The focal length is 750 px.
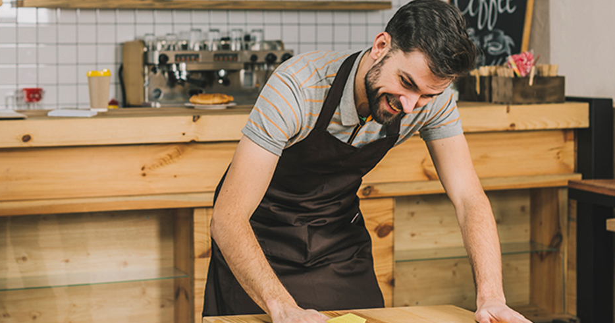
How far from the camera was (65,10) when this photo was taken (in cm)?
465

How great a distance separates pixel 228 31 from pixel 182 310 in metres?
2.65

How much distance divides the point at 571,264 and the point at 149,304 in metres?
1.68

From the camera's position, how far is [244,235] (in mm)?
1531

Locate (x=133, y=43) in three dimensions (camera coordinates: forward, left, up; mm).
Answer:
(4507, 1054, 712)

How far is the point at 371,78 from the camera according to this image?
161cm

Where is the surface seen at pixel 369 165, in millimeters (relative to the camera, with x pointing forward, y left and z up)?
(1880, -154, -9)

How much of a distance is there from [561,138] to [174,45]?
2394 mm

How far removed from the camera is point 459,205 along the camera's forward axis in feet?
5.94

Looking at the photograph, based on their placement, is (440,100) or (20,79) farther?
(20,79)

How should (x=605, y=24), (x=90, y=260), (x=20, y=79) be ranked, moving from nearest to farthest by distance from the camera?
1. (x=90, y=260)
2. (x=605, y=24)
3. (x=20, y=79)

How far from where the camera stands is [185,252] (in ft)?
8.58

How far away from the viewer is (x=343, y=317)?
1.43m

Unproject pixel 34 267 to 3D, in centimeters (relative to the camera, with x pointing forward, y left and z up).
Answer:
(258, 95, -37)

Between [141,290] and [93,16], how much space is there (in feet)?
8.21

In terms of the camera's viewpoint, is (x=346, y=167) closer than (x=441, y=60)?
No

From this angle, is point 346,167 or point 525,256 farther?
point 525,256

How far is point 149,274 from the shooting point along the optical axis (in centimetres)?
270

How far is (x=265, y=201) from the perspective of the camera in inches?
74.3

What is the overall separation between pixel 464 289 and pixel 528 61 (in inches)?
38.5

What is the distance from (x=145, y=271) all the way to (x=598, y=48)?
2.13 meters

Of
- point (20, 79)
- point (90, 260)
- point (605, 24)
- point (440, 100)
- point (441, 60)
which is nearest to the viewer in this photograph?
point (441, 60)

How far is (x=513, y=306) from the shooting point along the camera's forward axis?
3.24 metres
